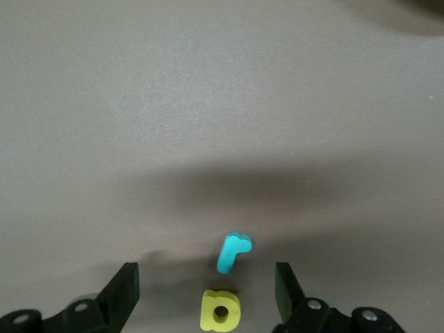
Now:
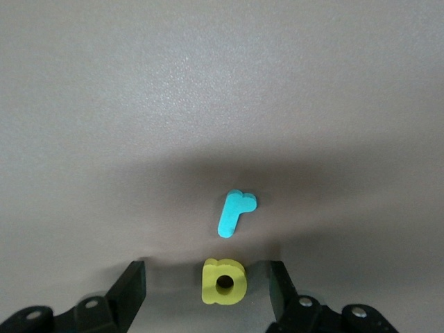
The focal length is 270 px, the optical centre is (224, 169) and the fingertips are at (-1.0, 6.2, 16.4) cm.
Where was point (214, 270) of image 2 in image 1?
[211, 301]
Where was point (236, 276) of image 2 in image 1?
[231, 307]
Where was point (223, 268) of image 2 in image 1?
[219, 300]
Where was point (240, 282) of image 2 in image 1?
[234, 312]
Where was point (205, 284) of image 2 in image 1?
[203, 313]
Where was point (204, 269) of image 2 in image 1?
[203, 299]
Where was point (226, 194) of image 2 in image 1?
[225, 235]
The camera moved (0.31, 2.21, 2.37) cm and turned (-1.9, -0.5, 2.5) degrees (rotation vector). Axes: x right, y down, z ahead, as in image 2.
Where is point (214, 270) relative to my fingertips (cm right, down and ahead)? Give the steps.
In image 1: (211, 301)
Lens distortion: small
Corrected for the turn = (211, 301) rotated by (1.9, 0.5, -2.5) degrees = (219, 290)
Parallax in y = 290 - 270 = 20 px
Pixels from centre = 290 - 169 = 121 px
Depth = (focal length * move down - pixels from centre * move ahead) / parallax = (270 * 2.21 - 121 * 2.37) / 20 = (596.7 - 286.77) / 20 = 309.93 / 20 = 15.5 cm
Right of the camera = (x - centre x) * depth / focal length = (214 - 224) * 15.5 / 270 = -0.6 cm
Down from the camera = (y - centre y) * depth / focal length = (270 - 169) * 15.5 / 270 = 5.8 cm
From the fingertips = (right, down, depth) - fingertips = (-0.6, 5.8, 15.5) - (-1.0, 6.2, 16.4) = (0.4, -0.4, -0.9) cm
If I closed now, would that point be between the fingertips? yes
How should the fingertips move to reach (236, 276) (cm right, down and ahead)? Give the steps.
In image 1: (231, 307)
Lens distortion: small
Corrected for the turn = (231, 307) rotated by (1.9, 0.5, -2.5) degrees = (239, 295)
Parallax in y = 295 - 276 = 19 px
Pixels from centre = 295 - 169 = 126 px
Depth = (focal length * move down - pixels from centre * move ahead) / parallax = (270 * 2.21 - 126 * 2.37) / 19 = (596.7 - 298.62) / 19 = 298.08 / 19 = 15.7 cm
Right of the camera = (x - centre x) * depth / focal length = (236 - 224) * 15.7 / 270 = 0.7 cm
Down from the camera = (y - centre y) * depth / focal length = (276 - 169) * 15.7 / 270 = 6.2 cm
From the fingertips = (right, down, depth) - fingertips = (0.7, 6.2, 15.7) - (-1.0, 6.2, 16.4) = (1.7, 0.0, -0.7) cm
If I closed now, would that point be between the fingertips? yes
